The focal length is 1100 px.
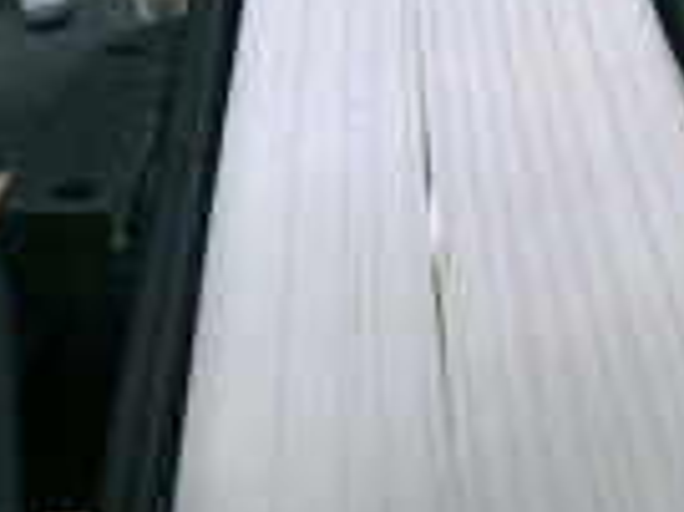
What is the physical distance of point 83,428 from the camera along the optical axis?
0.08 metres

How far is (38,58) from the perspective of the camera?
1590 mm

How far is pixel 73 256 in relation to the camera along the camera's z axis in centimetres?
7.4

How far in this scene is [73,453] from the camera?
77 mm

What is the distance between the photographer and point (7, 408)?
61mm

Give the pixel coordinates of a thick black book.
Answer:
(488, 286)
